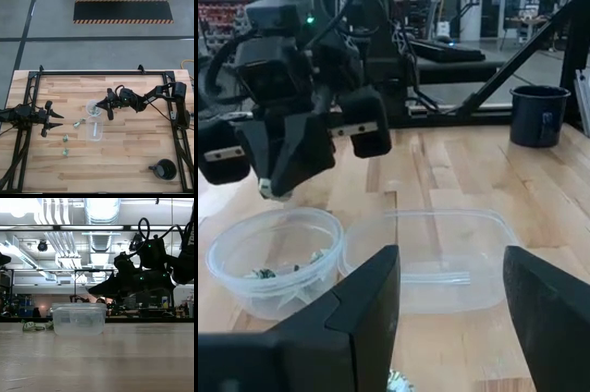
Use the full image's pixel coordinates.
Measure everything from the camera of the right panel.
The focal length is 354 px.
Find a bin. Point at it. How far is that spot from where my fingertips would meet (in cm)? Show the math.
Where the fingertips would meet: pixel (454, 261), depth ≈ 11.0 cm
Bin: pixel (277, 256), depth ≈ 40.1 cm
Forward = object depth − fingertip depth = 40.1 − 11.0 = 29.1 cm
Right of the fingertips ≈ -17.5 cm
Down from the fingertips ≈ 4.6 cm
Straight-line distance = √(forward² + right² + down²) = √(29.1² + (-17.5)² + 4.6²) = 34.3 cm
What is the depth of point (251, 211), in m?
0.493
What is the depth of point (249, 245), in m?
0.389
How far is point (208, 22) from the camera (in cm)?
337.9
